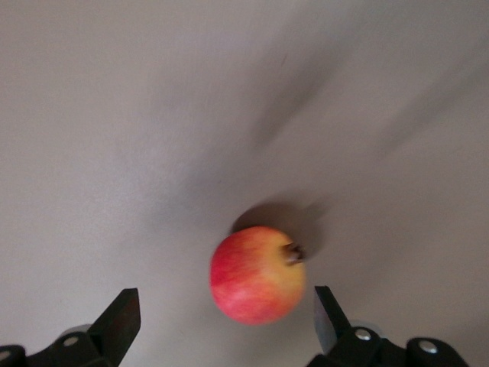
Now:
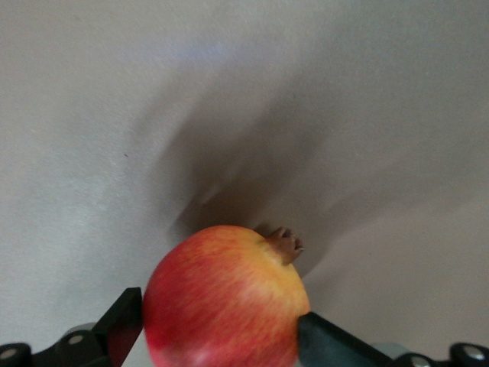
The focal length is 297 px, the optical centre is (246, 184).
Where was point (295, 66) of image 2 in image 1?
[325, 138]
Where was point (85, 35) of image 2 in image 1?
[204, 116]
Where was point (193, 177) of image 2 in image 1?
[258, 195]
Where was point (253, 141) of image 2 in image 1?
[296, 177]
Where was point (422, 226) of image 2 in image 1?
[405, 235]
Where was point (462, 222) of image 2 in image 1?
[433, 235]
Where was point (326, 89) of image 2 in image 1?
[344, 151]
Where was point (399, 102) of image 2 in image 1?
[390, 160]
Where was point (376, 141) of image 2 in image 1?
[374, 182]
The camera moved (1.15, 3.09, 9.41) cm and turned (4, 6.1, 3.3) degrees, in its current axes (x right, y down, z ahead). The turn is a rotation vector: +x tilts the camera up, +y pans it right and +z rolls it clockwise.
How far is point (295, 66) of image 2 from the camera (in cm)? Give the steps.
In image 1: (325, 138)
Lens distortion: small
Without the rotation = (325, 138) rotated by (-4, -6.1, -3.3) degrees = (289, 156)
Parallax in y = 156 − 66 = 90 px
Pixels from centre = 156 − 184 = -28 px
Depth = (focal length × move down − pixels from centre × move ahead) / parallax = (297 × 3.09 − (-28) × 9.41) / 90 = (917.73 − (-263.48)) / 90 = 1181.21 / 90 = 13.1 cm
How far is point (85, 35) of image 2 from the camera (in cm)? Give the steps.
In image 1: (204, 116)
Lens distortion: small
Without the rotation = (204, 116) rotated by (-4, -6.1, -3.3) degrees = (169, 140)
Parallax in y = 140 − 35 = 105 px
Pixels from centre = 140 − 184 = -44 px
Depth = (focal length × move down − pixels from centre × move ahead) / parallax = (297 × 3.09 − (-44) × 9.41) / 105 = (917.73 − (-414.04)) / 105 = 1331.77 / 105 = 12.7 cm
